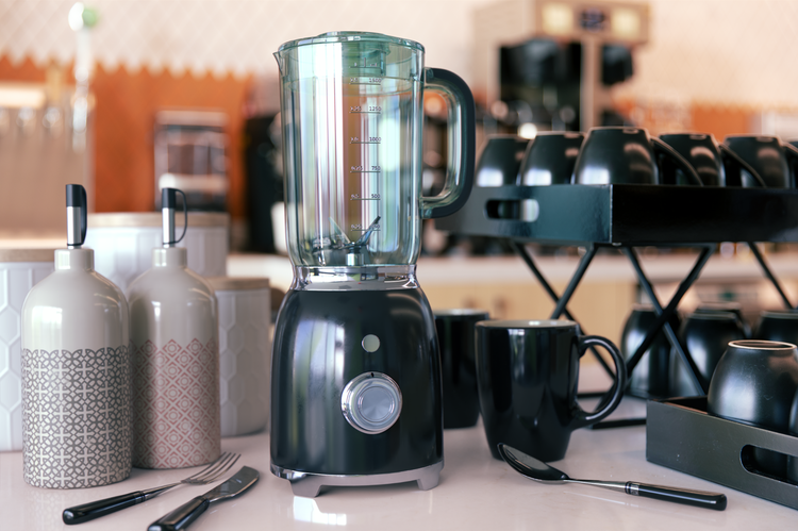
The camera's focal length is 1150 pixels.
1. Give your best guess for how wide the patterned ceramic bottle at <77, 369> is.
Approximately 3.5 inches.
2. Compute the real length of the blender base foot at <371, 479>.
Approximately 5.5 inches.
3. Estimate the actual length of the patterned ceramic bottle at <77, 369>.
Approximately 10.0 inches.
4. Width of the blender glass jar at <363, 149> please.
Approximately 6.8 inches.
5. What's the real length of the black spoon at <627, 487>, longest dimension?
Approximately 7.6 inches.
